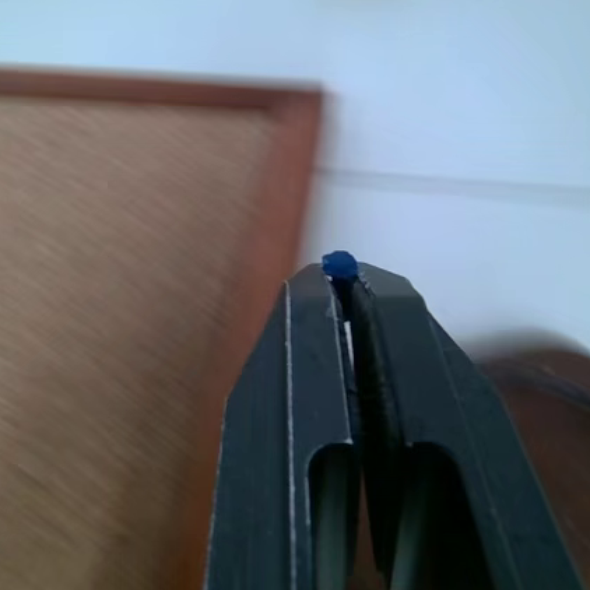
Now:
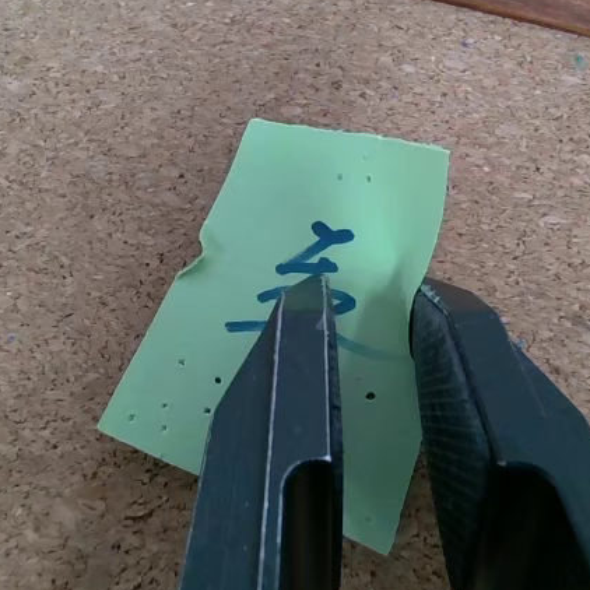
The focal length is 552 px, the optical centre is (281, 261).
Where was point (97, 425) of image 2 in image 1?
out of view
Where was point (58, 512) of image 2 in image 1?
out of view
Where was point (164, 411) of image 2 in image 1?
out of view
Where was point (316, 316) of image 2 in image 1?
on the gripper
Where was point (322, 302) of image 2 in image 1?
on the gripper
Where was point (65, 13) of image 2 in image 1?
out of view
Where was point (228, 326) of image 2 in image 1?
out of view
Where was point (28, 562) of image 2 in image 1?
out of view
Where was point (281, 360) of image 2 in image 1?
on the gripper
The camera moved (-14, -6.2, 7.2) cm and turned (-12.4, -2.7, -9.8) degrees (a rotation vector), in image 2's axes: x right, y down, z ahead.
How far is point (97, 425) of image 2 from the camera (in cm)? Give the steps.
In image 1: out of view, so can't triangulate
Depth: about 9.4 cm
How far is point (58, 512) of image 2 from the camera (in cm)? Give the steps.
In image 1: out of view, so can't triangulate
Depth: about 8.8 cm
